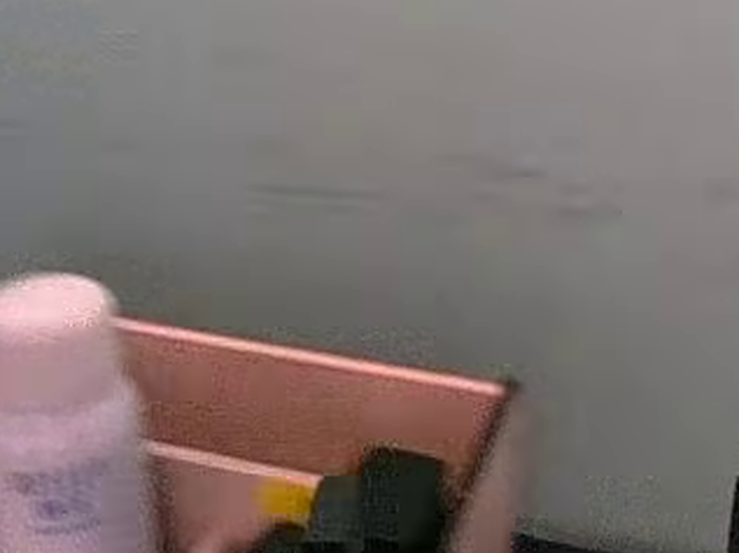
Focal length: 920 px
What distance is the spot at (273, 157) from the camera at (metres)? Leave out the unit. 0.428
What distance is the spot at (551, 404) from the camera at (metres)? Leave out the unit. 0.432
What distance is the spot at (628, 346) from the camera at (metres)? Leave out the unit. 0.406
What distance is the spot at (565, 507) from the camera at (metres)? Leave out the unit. 0.454
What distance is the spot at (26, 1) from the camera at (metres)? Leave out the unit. 0.439
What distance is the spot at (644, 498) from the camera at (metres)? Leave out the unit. 0.436
